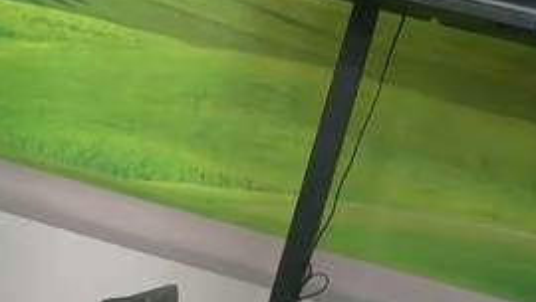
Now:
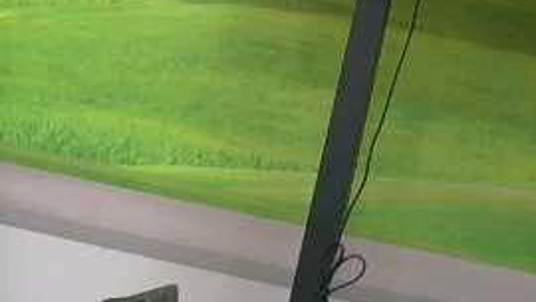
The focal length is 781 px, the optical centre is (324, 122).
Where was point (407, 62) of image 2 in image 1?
[377, 109]
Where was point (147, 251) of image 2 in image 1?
[158, 252]
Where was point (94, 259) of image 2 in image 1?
[114, 255]
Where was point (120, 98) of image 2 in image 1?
[139, 124]
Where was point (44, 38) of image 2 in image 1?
[79, 69]
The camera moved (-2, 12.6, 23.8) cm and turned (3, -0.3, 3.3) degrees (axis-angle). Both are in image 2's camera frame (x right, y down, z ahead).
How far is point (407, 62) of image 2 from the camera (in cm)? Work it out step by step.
In image 1: (377, 109)
Lens distortion: small
Without the rotation = (377, 109) rotated by (-3, 0.3, -3.3) degrees = (381, 147)
Parallax in y = 147 - 62 = 85 px
Pixels from centre = 147 - 122 = 25 px
Depth = (focal length * move down - pixels from centre * move ahead) / parallax = (781 * 12.6 - 25 * 23.8) / 85 = (9840.6 - 595) / 85 = 9245.6 / 85 = 108.8 cm
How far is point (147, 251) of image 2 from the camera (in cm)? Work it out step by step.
In image 1: (158, 252)
Lens distortion: small
Without the rotation = (158, 252) rotated by (-3, 0.3, -3.3) degrees = (170, 304)
Parallax in y = 304 - 251 = 53 px
Pixels from centre = 304 - 122 = 182 px
Depth = (focal length * move down - pixels from centre * move ahead) / parallax = (781 * 12.6 - 182 * 23.8) / 53 = (9840.6 - 4331.6) / 53 = 5509 / 53 = 103.9 cm
